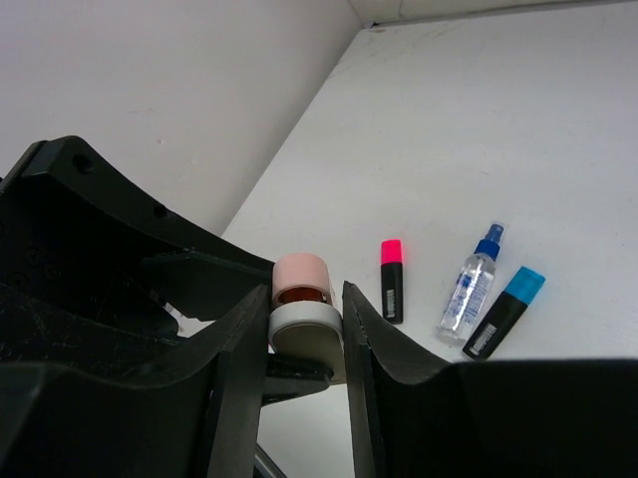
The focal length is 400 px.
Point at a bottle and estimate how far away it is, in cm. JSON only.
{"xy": [475, 279], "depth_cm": 40.4}
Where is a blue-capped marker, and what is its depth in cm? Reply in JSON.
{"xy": [512, 303], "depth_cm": 37.8}
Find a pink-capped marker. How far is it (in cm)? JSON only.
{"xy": [391, 248], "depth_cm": 48.6}
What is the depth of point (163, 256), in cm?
15.9
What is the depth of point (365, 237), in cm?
53.4
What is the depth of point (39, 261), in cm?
12.9
